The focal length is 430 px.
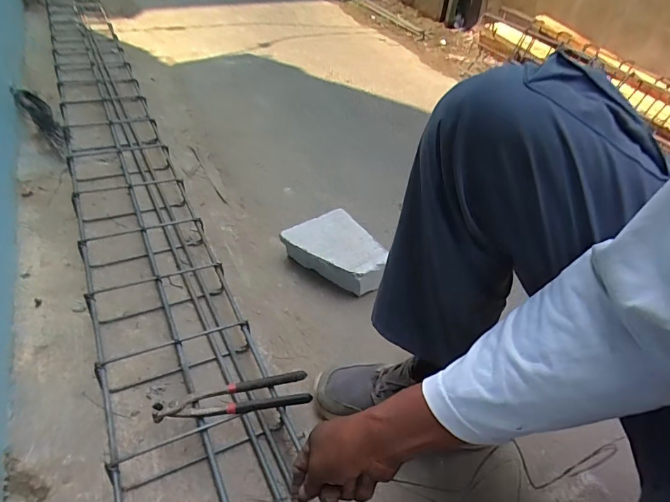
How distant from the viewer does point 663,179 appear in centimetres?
35.6

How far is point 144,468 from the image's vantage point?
1.975 feet

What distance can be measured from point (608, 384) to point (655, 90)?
53.26 inches

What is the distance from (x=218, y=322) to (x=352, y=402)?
318 mm

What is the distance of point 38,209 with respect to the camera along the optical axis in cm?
98.5

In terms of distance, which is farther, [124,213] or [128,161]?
[128,161]

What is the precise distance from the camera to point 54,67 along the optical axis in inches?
58.52

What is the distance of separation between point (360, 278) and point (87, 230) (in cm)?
63.5

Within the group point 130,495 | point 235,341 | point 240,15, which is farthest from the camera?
point 240,15

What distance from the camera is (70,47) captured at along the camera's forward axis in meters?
1.624

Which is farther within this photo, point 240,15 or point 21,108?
point 240,15

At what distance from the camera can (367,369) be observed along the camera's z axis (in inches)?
26.87

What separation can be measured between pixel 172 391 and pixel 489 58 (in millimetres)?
1840

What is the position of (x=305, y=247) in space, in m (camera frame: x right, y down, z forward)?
(-0.061, -0.008, 0.870)

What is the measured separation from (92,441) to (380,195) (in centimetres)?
82.1

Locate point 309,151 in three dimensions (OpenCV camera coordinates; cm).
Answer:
(-6.9, -26.6, 114.8)

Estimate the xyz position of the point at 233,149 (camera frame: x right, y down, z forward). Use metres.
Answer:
(-0.280, -0.280, 1.181)

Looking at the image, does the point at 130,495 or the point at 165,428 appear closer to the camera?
the point at 130,495

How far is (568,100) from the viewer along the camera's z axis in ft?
1.148

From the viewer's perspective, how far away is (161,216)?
1020mm

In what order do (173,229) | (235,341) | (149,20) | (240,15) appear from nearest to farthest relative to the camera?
1. (235,341)
2. (173,229)
3. (149,20)
4. (240,15)

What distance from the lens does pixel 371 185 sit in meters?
1.128

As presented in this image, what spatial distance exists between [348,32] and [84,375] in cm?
199.8
